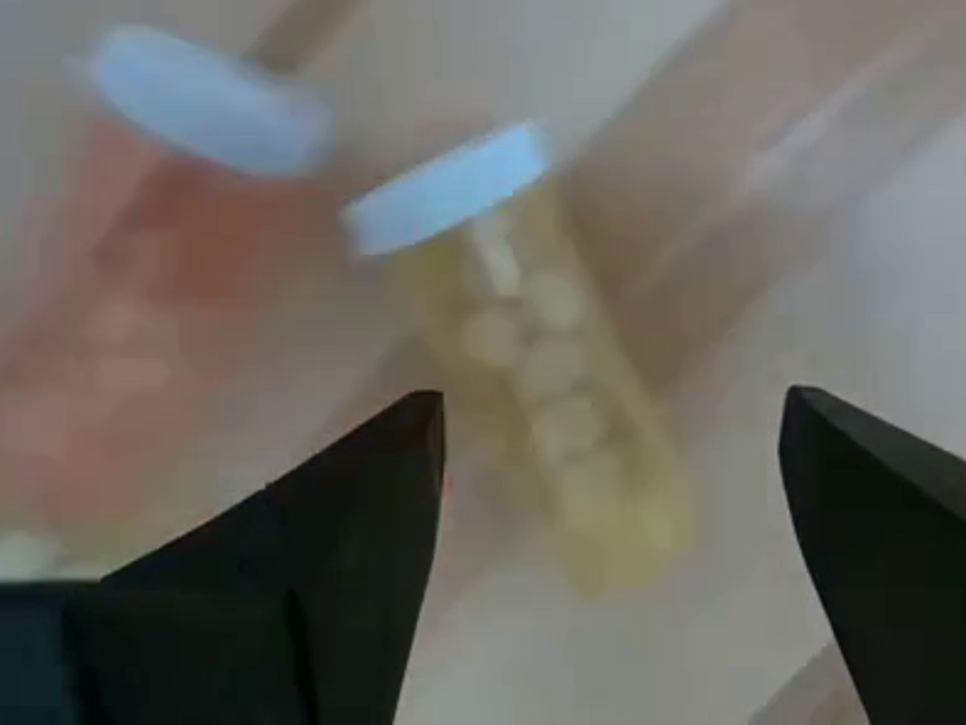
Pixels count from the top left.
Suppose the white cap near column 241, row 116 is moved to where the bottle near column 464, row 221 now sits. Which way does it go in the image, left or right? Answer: right
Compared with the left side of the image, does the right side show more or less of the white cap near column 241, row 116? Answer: less
